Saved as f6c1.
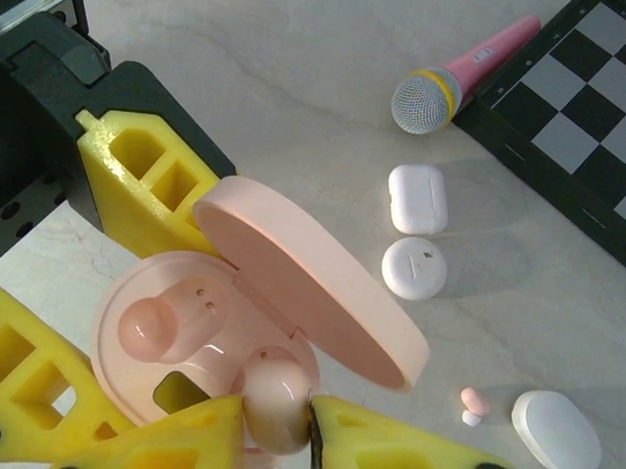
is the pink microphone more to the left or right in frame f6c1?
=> Right
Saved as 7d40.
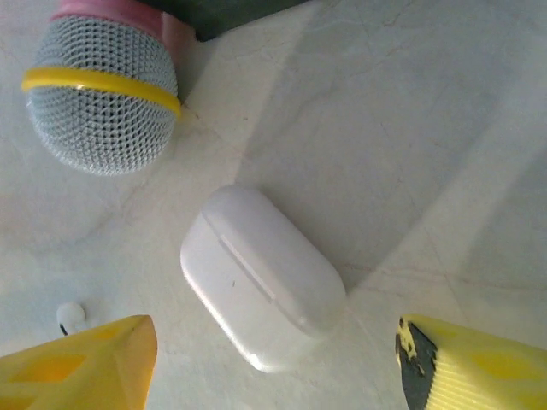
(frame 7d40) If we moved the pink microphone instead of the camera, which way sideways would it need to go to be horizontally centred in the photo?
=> Right
